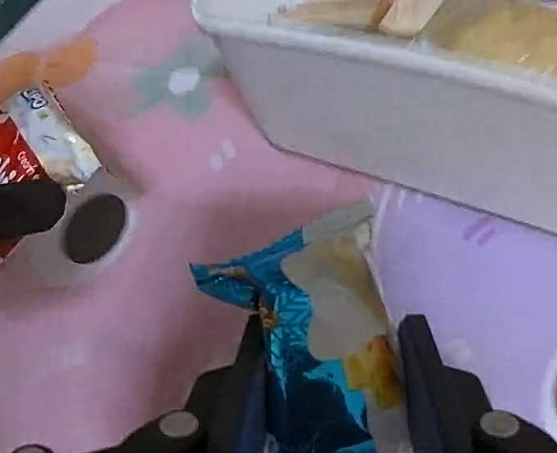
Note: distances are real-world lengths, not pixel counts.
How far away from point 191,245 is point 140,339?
0.162ft

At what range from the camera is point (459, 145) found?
0.168 metres

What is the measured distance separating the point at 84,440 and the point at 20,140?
127 millimetres

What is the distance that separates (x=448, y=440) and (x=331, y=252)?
57 mm

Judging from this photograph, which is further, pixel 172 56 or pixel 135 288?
pixel 172 56

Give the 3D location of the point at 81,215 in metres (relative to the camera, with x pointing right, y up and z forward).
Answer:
(-0.106, 0.005, 0.256)

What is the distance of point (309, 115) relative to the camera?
0.200 metres

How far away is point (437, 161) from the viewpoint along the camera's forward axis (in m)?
0.184

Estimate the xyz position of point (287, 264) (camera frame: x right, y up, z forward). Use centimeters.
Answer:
(0.2, -0.9, 11.5)

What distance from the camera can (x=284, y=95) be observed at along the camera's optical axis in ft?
0.637

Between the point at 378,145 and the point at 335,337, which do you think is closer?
the point at 335,337

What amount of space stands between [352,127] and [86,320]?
15.0cm

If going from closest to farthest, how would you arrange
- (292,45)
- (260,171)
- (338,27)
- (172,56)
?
1. (292,45)
2. (338,27)
3. (260,171)
4. (172,56)

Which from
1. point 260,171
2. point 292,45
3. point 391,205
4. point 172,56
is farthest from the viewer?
point 172,56

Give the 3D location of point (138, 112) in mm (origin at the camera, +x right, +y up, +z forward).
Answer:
(-84, 66, 286)

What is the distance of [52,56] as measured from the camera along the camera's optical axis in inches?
13.66

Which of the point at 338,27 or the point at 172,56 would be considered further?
the point at 172,56

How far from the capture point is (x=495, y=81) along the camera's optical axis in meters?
0.129

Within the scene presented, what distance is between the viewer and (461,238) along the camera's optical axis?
0.657 ft

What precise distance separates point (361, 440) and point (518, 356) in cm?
10.3

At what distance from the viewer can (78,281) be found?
0.236 m

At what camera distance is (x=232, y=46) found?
0.178m

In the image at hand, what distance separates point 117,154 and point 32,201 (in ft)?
0.406
